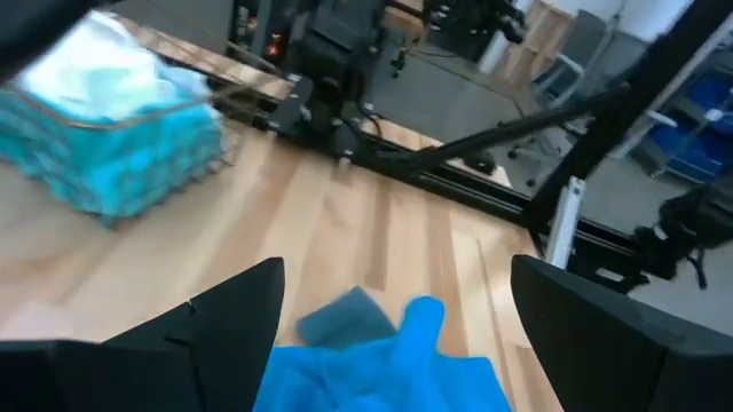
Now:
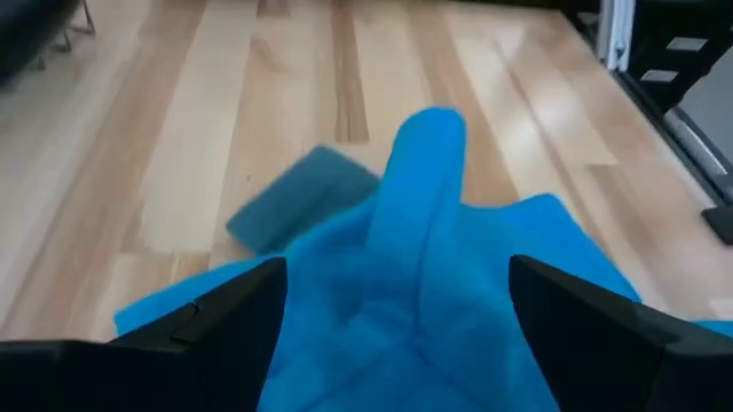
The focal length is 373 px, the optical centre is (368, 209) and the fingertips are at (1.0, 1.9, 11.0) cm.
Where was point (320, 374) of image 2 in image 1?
out of view
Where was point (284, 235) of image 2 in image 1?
[328, 338]
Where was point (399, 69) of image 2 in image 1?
[413, 243]
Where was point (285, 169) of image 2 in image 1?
[335, 298]
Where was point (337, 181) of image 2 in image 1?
[363, 313]
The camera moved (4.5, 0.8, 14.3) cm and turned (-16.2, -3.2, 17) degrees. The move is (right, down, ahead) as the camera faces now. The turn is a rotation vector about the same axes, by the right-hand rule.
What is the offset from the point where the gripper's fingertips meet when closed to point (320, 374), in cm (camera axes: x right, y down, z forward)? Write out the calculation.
Match in image 1: out of view, so can't triangulate
Estimated depth ≈ 11.0 cm
Right of the camera = (x - centre x) * depth / focal length = (320 - 368) * 11.0 / 373 = -1.4 cm
Down from the camera = (y - centre y) * depth / focal length = (374 - 209) * 11.0 / 373 = 4.9 cm
From the fingertips = (right, down, depth) - fingertips = (-1.4, 4.9, 11.0) - (1.0, 1.9, 11.0) = (-2.4, 3.0, 0.0) cm
Between the fingers? no
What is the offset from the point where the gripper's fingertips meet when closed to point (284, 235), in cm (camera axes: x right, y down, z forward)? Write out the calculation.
Match in image 1: (328, 338)
Lens distortion: small
With the camera's turn undone = (328, 338) rotated by (16.2, 3.2, -17) degrees = (373, 232)
Disparity in x = 373 - 284 = 89 px
Pixels from centre = 373 - 368 = 5 px
Depth = (focal length * move right - pixels from centre * move ahead) / disparity = (373 * 4.5 - 5 * 14.3) / 89 = (1678.5 - 71.5) / 89 = 1607 / 89 = 18.1 cm
Right of the camera = (x - centre x) * depth / focal length = (284 - 368) * 18.1 / 373 = -4.1 cm
Down from the camera = (y - centre y) * depth / focal length = (235 - 209) * 18.1 / 373 = 1.3 cm
From the fingertips = (right, down, depth) - fingertips = (-4.1, 1.3, 18.1) - (1.0, 1.9, 11.0) = (-5.1, -0.6, 7.1) cm
Between the fingers? no
